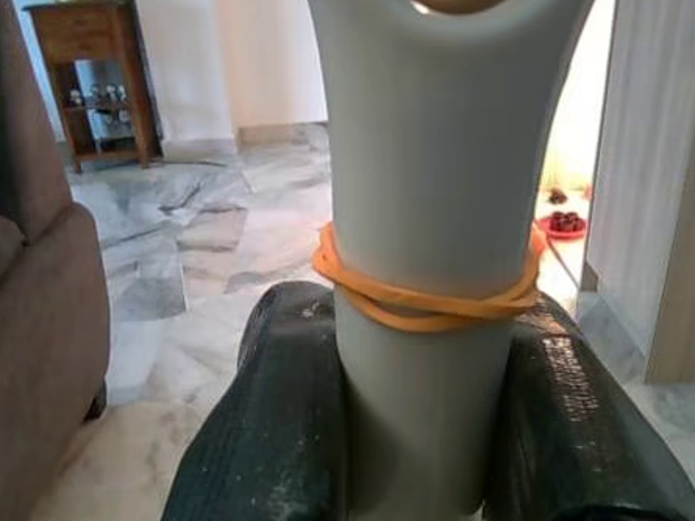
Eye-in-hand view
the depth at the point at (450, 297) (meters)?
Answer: 0.062 meters
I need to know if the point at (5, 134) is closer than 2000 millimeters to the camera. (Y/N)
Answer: Y
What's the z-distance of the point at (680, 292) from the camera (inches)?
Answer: 47.0 inches
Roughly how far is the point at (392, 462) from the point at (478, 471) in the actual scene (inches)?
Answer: 0.5 inches
